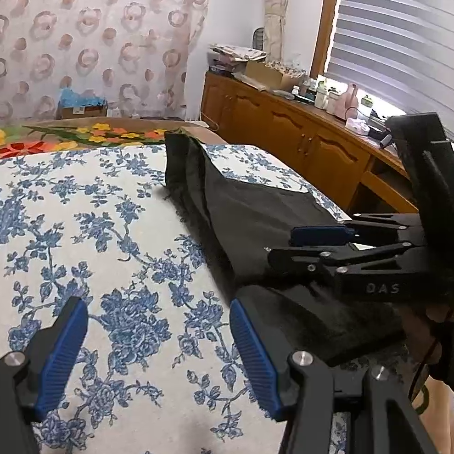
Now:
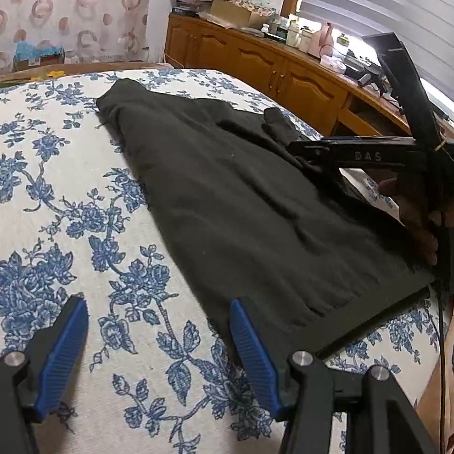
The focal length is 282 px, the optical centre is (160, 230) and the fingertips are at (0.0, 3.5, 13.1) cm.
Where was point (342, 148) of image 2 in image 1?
[360, 227]
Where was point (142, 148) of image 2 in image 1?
[201, 220]
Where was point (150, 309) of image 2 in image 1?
[210, 332]
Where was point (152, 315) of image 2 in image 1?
[212, 335]
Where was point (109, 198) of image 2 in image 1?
[180, 256]
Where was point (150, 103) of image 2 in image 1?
[207, 182]
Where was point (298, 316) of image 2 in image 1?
[308, 335]
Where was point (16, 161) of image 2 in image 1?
[105, 220]
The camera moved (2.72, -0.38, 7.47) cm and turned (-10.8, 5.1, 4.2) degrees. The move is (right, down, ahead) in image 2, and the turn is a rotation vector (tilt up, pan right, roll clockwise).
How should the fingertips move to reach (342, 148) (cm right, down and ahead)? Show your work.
Match in image 1: (360, 227)
Lens distortion: too large to triangulate
Depth ~ 17.5 cm
Right of the camera ~ 13.8 cm
Down from the camera ~ -6.2 cm
Offset = (right, down, depth) - fingertips = (13.8, -6.2, 17.5) - (0.0, 3.5, 13.1) = (13.8, -9.7, 4.4) cm
Between the fingers? no
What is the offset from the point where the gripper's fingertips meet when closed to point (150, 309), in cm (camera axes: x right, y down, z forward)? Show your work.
Match in image 1: (210, 332)
Lens distortion: too large to triangulate
Depth ~ 13.0 cm
Right of the camera = (x - centre x) * depth / focal length = (150 - 160) * 13.0 / 282 = -0.5 cm
Down from the camera = (y - centre y) * depth / focal length = (309 - 230) * 13.0 / 282 = 3.6 cm
Offset = (right, down, depth) - fingertips = (-0.5, 3.6, 13.0) - (0.0, 3.5, 13.1) = (-0.5, 0.1, -0.1) cm
Between the fingers? yes
